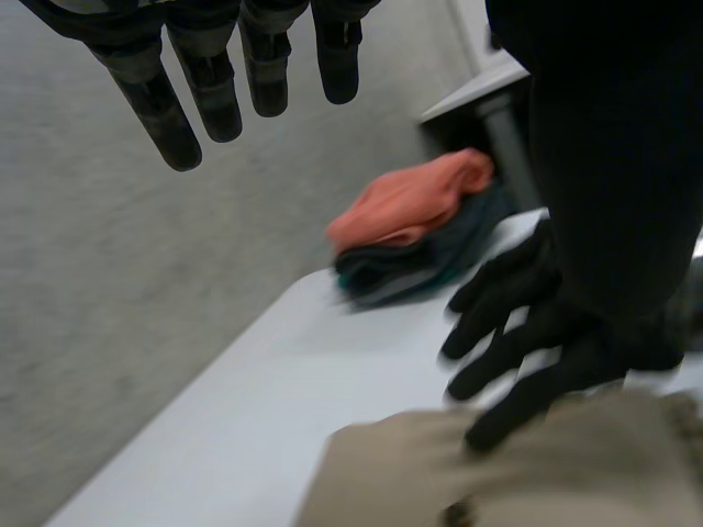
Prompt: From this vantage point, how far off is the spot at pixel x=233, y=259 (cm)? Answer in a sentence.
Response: Measured from the camera, the spot at pixel x=233, y=259 is 83.8 cm away.

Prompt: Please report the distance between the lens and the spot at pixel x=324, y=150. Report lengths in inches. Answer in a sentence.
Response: The spot at pixel x=324, y=150 appears at a camera distance of 45.1 in.

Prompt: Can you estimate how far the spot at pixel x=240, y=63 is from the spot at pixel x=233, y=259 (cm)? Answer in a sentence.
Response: A string stretched from the spot at pixel x=233, y=259 to the spot at pixel x=240, y=63 would measure 45.0 cm.

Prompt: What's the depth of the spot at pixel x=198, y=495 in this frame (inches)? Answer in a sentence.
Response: The estimated depth of the spot at pixel x=198, y=495 from the camera is 16.8 in.

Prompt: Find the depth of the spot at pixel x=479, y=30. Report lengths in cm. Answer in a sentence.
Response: The spot at pixel x=479, y=30 is at a depth of 226.6 cm.

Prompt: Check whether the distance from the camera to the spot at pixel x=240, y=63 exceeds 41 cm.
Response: yep

